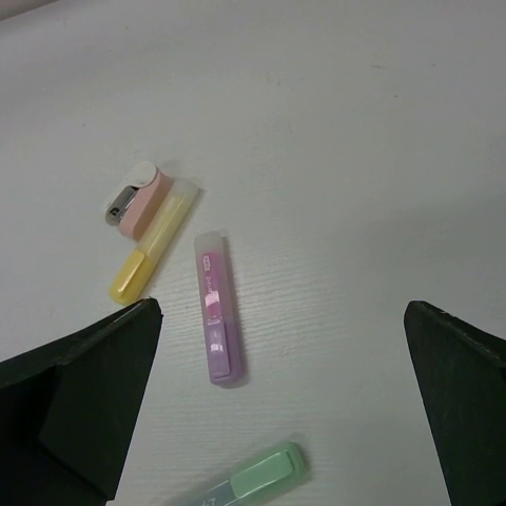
Compared with the purple highlighter seen at (x=221, y=334), the jaws are further to the right in the image.
The vertical direction in the picture that takes the green highlighter seen at (x=260, y=479) to the purple highlighter seen at (x=221, y=334) is up.
The horizontal direction the green highlighter seen at (x=260, y=479) must move in the image to reach the yellow highlighter seen at (x=134, y=274) is left.
